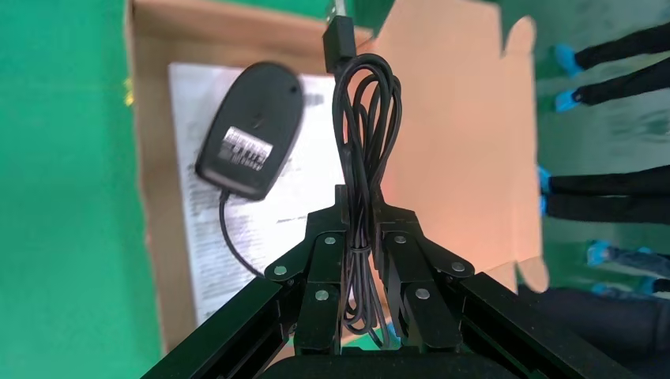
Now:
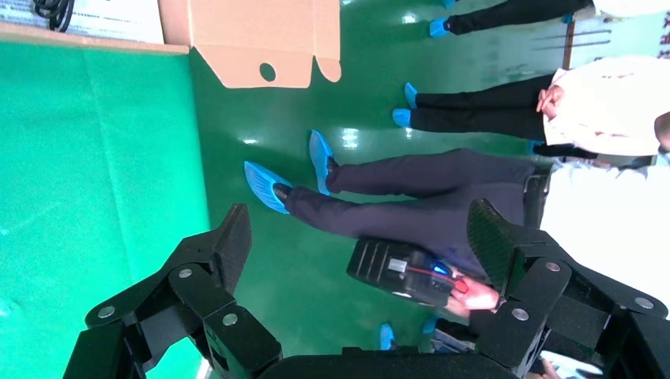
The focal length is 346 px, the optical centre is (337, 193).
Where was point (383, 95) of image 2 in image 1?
hidden
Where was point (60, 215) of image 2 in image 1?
out of view
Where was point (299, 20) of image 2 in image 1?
[497, 232]
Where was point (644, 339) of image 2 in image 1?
on the gripper
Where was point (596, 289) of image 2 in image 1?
on the gripper
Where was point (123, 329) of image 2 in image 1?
on the gripper
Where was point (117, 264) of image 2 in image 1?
out of view
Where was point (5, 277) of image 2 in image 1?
out of view
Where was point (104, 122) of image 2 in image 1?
out of view
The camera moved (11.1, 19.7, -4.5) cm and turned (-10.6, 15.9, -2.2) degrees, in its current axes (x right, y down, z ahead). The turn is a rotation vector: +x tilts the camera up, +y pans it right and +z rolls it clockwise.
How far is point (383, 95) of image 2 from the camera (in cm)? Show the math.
Match in image 1: hidden, so can't triangulate
Estimated depth ≈ 151.3 cm
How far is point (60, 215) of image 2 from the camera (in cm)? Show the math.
Match in image 1: out of view, so can't triangulate
Estimated depth ≈ 32.9 cm
